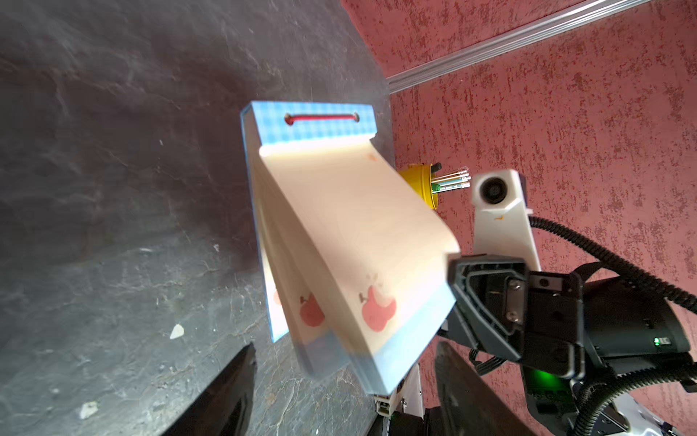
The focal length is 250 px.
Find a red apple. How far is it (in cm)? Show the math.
Pixel: (376, 311)
Opposite edges: (360, 297), (390, 319)
Apparent size = sqrt((390 - 360)^2 + (319 - 297)^2) = 37 px
True size ≈ 1.7 cm
Depth = focal length * true size / apparent size = 250 * 1.7 / 37 = 11.5 cm
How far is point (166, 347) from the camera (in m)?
0.159
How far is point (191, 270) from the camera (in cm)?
17.8
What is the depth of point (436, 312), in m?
0.131
